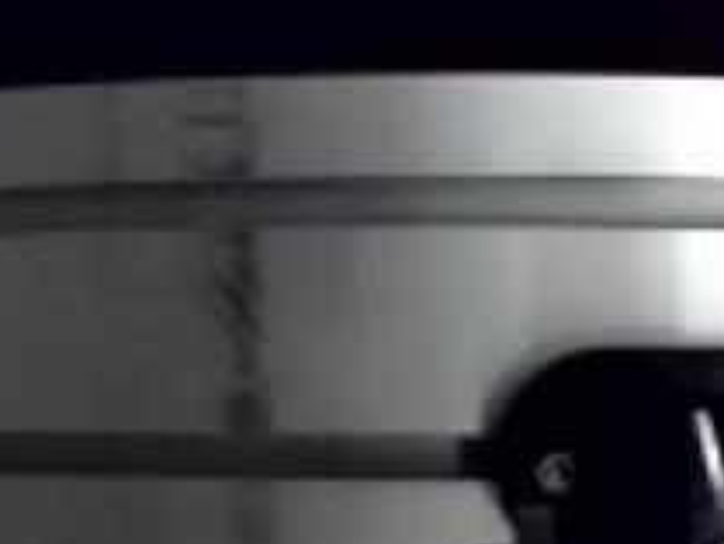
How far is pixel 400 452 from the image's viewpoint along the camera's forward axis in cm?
26.3

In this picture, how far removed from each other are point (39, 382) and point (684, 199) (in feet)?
0.43

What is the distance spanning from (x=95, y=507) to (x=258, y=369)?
0.05 metres

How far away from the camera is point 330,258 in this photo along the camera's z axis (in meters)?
0.25

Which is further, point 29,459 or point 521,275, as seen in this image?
point 29,459

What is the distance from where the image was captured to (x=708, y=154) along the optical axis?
0.800ft

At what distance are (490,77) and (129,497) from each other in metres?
0.11

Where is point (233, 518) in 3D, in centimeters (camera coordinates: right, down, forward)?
(-2.6, 4.9, 26.4)

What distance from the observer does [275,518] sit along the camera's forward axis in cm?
26.3

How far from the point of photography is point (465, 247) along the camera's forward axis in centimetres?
25.1

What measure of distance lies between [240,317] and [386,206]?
35mm

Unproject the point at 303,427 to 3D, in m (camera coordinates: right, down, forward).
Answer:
(-0.012, 0.030, 0.259)

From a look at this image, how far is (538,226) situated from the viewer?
9.83 inches

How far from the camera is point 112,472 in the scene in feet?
0.88

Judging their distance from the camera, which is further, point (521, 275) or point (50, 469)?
point (50, 469)

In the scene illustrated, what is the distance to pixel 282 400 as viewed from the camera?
259 mm

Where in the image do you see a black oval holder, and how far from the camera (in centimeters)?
[597,420], 24.4 centimeters
